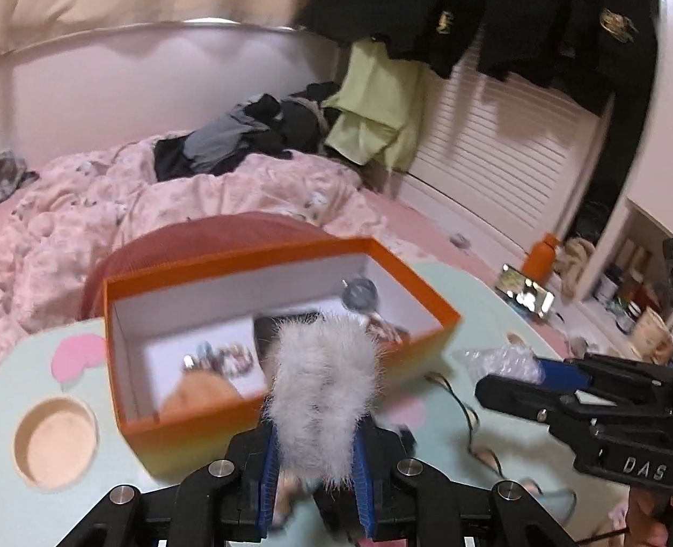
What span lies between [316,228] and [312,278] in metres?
0.170

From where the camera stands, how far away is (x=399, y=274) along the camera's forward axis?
11.63 inches

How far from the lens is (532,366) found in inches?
5.81

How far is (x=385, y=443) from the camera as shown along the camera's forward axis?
3.38 inches

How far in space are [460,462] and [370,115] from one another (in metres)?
1.061

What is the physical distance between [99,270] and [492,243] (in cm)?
96.5

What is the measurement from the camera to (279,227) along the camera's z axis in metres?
0.407

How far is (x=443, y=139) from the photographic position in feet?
3.273

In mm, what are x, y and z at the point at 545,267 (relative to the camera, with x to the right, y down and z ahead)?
(530, -33, 723)

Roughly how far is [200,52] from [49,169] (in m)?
0.715

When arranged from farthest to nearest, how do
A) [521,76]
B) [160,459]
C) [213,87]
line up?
[213,87], [521,76], [160,459]

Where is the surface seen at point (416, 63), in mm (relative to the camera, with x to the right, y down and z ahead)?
(277, -720, 939)

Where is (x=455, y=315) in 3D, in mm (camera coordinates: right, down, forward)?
(92, 31, 243)

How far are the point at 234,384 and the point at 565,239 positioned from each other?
2.997 feet

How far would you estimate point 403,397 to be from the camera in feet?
0.818

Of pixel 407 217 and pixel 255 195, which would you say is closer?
pixel 255 195

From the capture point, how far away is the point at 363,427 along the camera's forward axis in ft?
0.310

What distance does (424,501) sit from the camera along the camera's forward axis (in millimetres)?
58

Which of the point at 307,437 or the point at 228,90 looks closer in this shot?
the point at 307,437

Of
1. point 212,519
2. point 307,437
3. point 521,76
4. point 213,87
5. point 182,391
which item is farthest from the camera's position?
point 213,87

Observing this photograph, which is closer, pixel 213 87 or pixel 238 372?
pixel 238 372

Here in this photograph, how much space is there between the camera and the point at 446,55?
2.381 ft

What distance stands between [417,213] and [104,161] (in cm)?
105.8
